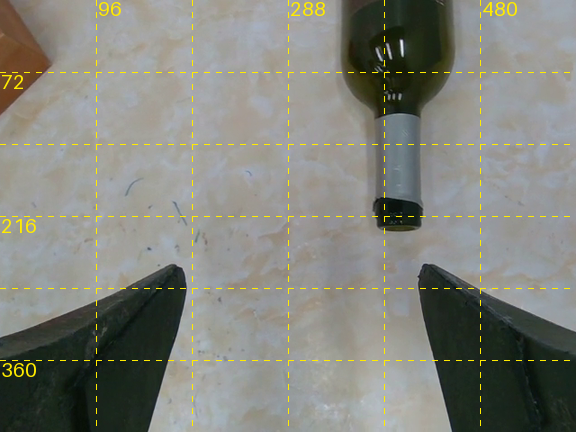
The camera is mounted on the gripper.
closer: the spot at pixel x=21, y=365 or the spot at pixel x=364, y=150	spot at pixel x=21, y=365
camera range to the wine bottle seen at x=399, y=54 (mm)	230
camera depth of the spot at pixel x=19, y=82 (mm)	390
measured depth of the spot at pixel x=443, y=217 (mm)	263
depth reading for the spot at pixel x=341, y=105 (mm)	300
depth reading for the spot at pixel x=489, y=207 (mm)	255
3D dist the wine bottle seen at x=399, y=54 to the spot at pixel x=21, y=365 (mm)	232
